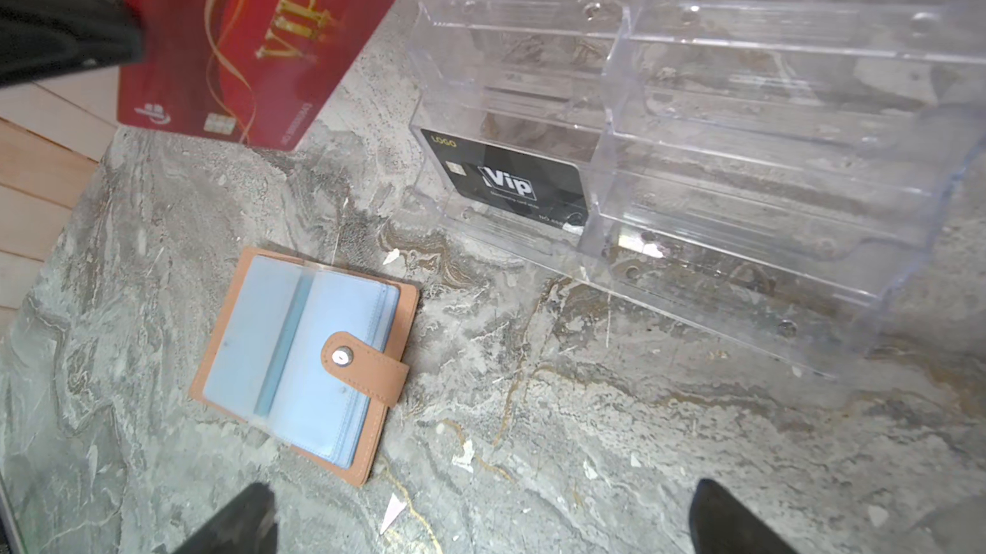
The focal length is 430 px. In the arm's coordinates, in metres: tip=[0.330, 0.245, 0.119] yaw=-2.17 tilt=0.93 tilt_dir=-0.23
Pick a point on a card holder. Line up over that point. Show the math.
Card holder: at (299, 309)
Spot straight below the gripper: (596, 477)
Offset right in the image ~ -0.178 m
Offset up in the image ~ 0.087 m
Image right, in the arm's axes = (cos(yaw), sin(yaw)) = (cos(-2.17), sin(-2.17)) = (-0.564, -0.826)
Image up, in the arm's axes = (-sin(yaw), cos(yaw)) = (0.826, -0.564)
Move = offset right * image right + offset up * image up = -0.178 * (-0.564, -0.826) + 0.087 * (0.826, -0.564) = (0.172, 0.098) m
Target = tip + move = (0.330, 0.245) + (0.172, 0.098) = (0.502, 0.343) m
Distance to move = sqrt(0.172**2 + 0.098**2) = 0.198 m
Already lined up (within 0.02 m)? 0.198 >= 0.02, so no
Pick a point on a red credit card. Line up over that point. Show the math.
Red credit card: at (261, 20)
Spot straight below the gripper: (596, 477)
Offset right in the image ~ -0.043 m
Offset up in the image ~ 0.109 m
Image right, in the arm's axes = (cos(yaw), sin(yaw)) = (cos(-2.17), sin(-2.17)) = (-0.564, -0.826)
Image up, in the arm's axes = (-sin(yaw), cos(yaw)) = (0.826, -0.564)
Move = offset right * image right + offset up * image up = -0.043 * (-0.564, -0.826) + 0.109 * (0.826, -0.564) = (0.114, -0.026) m
Target = tip + move = (0.330, 0.245) + (0.114, -0.026) = (0.444, 0.219) m
Distance to move = sqrt(0.114**2 + (-0.026)**2) = 0.117 m
Already lined up (within 0.02 m)? 0.117 >= 0.02, so no
